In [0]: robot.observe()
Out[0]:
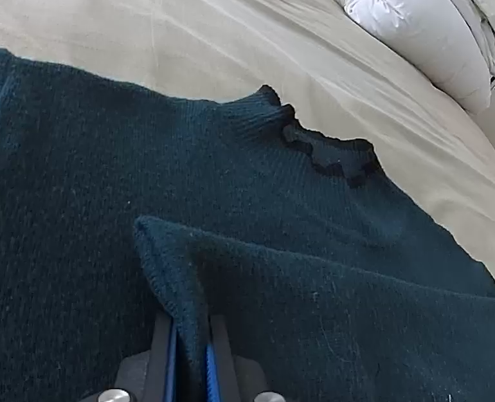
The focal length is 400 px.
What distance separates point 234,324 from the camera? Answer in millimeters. Measured from the camera, point 234,324 is 144 mm away.
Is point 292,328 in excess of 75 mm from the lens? yes
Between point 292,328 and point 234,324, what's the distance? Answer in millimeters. The segment joining point 292,328 and point 234,324 has a length of 29 mm.
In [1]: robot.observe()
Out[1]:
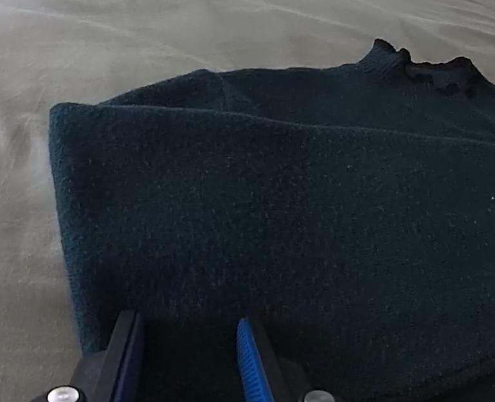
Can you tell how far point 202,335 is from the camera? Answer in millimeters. From the lens, point 202,335 is about 117 mm away.
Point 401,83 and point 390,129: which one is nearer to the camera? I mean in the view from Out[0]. Looking at point 401,83 and point 390,129, what sits nearer the lens is point 390,129.
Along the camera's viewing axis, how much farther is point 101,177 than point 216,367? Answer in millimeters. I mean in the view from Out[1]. Measured from the camera, point 101,177 sits behind point 216,367 by 36 mm.
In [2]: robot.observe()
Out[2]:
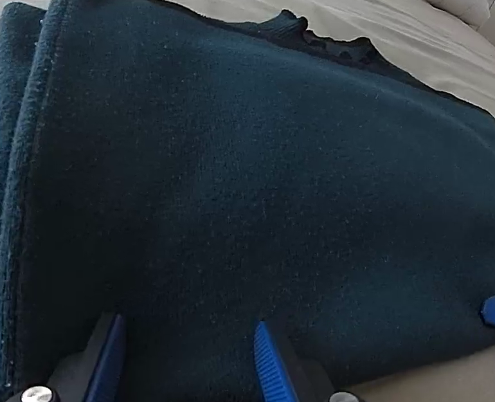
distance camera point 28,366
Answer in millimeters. Relative to the camera, point 28,366 sits at a depth of 87 mm.
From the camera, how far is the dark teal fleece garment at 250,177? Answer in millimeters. The estimated depth of the dark teal fleece garment at 250,177 from the camera is 164 mm.
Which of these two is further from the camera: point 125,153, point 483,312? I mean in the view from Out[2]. As for point 125,153 and point 483,312, the farther away is point 483,312.
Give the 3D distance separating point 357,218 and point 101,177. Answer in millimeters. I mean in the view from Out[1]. Straight-line distance, point 357,218 to point 101,177: 103 mm.
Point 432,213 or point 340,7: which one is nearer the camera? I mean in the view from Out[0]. Depth-wise, of point 432,213 and point 340,7, the nearer is point 432,213.
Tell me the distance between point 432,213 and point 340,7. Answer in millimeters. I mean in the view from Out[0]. In the real scene, point 432,213 and point 340,7 are separated by 1013 mm, point to point.
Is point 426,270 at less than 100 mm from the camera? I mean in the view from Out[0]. no
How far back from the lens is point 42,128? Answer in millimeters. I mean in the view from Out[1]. Measured from the camera, point 42,128 is 187 mm away.
